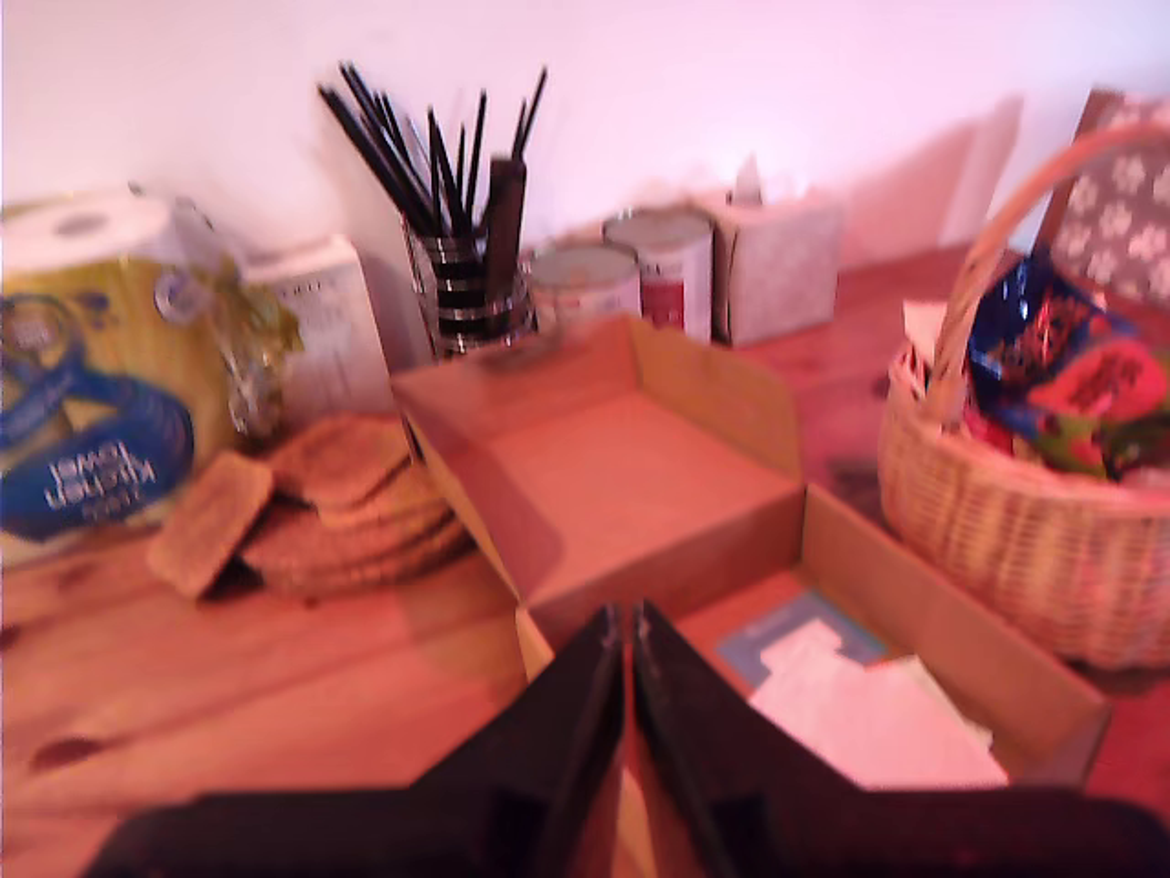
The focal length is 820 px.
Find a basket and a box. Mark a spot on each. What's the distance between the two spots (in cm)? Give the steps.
Basket: pixel (1066, 553), depth ≈ 40.1 cm
Box: pixel (777, 251), depth ≈ 74.8 cm
Offset across the image ≈ 23.7 cm
Depth offset = 74.8 - 40.1 = 34.7 cm
Total distance = √(offset across the image² + depth offset²) = √(23.7² + 34.7²) = 42.0 cm
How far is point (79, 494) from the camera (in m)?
0.580
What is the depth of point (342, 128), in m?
0.647
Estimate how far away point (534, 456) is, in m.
0.575
